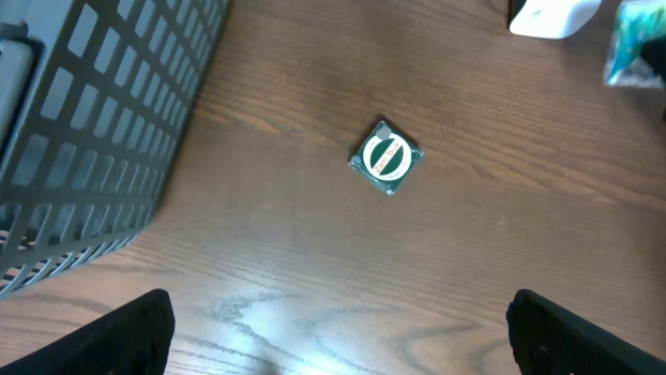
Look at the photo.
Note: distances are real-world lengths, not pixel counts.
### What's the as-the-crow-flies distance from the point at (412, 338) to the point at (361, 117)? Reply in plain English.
distance from the point at (412, 338) to the point at (361, 117) is roughly 10.8 inches

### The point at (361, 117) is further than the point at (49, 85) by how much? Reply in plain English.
The point at (361, 117) sits deeper in the scene than the point at (49, 85), by 10.7 inches.

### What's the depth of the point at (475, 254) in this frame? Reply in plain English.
The range from the camera to the point at (475, 254) is 16.8 inches.

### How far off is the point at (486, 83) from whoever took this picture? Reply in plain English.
The point at (486, 83) sits 17.6 inches from the camera.

